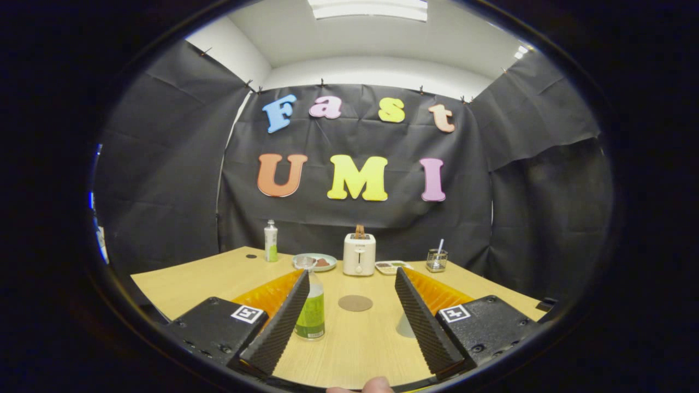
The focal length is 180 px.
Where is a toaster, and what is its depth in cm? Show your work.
Position in the image: (360, 244)
Endpoints: (343, 253), (375, 255)
Span in pixels = sqrt((375 - 343)^2 + (255 - 253)^2) = 32 px
Physical span: about 11.7 cm
Depth = focal length * physical span / span in pixels = 180 * 11.7 / 32 = 65.8 cm
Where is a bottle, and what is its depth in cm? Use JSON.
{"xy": [270, 230], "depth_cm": 68.5}
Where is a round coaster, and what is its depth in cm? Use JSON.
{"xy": [353, 302], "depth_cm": 39.4}
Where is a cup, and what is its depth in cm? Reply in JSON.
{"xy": [435, 257], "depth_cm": 66.7}
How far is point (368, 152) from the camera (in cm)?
97.6
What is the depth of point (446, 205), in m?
0.95
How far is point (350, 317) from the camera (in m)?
0.31
